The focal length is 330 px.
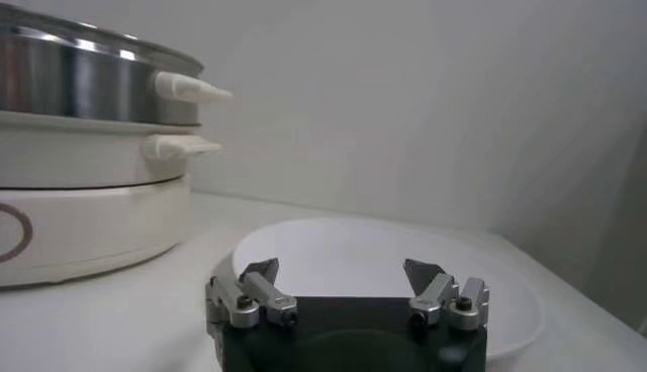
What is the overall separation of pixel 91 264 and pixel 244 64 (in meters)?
0.469

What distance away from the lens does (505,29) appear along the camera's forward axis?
0.593m

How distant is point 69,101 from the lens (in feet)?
0.851

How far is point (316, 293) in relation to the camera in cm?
32.4

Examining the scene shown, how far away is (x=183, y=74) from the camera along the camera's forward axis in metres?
0.338

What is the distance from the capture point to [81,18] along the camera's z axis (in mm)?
651

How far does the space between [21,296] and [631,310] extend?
2.996 feet

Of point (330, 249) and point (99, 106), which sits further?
point (330, 249)

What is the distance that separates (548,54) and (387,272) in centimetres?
51.4

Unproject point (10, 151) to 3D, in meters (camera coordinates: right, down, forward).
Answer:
(-0.238, -0.027, 0.247)

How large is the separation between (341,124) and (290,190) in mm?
168

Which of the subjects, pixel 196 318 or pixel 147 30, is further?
pixel 147 30

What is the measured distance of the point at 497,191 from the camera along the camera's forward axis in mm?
653

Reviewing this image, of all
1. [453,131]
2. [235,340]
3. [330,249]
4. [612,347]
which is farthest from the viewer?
[453,131]

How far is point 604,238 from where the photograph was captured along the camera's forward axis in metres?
0.655

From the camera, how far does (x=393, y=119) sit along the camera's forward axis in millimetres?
641

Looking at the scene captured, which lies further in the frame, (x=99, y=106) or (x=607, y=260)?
(x=607, y=260)

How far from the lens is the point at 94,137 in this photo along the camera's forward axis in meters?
0.277

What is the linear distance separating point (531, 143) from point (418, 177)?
222 mm

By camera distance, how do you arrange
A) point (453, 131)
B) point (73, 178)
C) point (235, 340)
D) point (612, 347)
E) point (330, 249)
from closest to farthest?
point (235, 340), point (73, 178), point (612, 347), point (330, 249), point (453, 131)

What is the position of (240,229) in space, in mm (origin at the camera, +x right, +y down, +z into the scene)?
(-131, 64, 497)

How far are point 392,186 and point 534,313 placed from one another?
39.9cm

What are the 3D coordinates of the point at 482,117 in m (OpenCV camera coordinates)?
(0.296, -0.132, 0.627)
